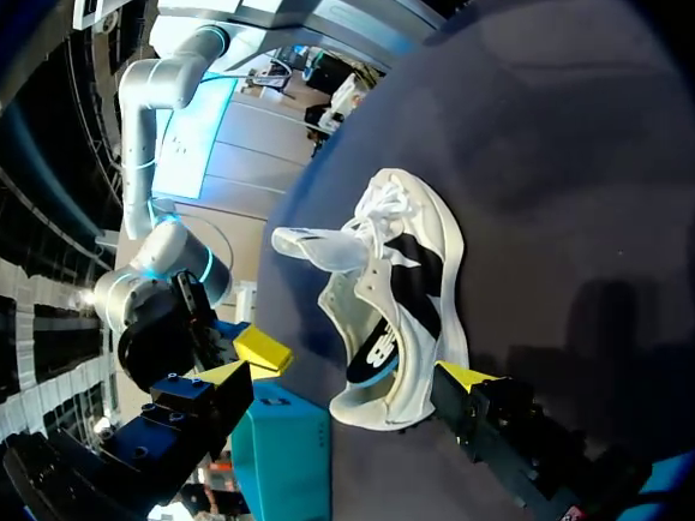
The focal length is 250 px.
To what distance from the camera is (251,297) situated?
5.647ft

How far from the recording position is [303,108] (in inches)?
106.48

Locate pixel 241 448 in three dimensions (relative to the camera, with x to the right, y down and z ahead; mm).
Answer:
(-314, 559, 556)

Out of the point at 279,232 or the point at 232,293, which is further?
the point at 232,293

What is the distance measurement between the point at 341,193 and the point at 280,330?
41.8cm

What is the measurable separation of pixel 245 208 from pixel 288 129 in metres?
1.205

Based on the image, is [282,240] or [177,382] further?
[282,240]

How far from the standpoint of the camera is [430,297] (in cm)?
20.4

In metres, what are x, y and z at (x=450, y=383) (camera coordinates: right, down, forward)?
(0.039, 0.046, 0.082)

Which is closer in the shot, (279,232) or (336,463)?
(279,232)

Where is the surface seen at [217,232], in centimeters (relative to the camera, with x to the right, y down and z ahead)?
(-110.7, -25.0, 196.7)

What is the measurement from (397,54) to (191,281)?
32.15 inches

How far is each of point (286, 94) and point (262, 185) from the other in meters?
1.280

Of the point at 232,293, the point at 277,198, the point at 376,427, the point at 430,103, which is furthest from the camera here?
the point at 277,198

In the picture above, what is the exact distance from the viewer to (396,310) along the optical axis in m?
0.185

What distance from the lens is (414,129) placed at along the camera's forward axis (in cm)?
33.4

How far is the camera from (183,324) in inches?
7.54

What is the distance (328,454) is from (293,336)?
29.7 cm

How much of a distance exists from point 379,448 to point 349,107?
250.0 cm

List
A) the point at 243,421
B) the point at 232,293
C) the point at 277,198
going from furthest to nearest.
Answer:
the point at 277,198, the point at 232,293, the point at 243,421

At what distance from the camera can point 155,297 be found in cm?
22.8

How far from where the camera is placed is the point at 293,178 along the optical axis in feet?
8.543

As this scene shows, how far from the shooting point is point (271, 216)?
1.007 meters
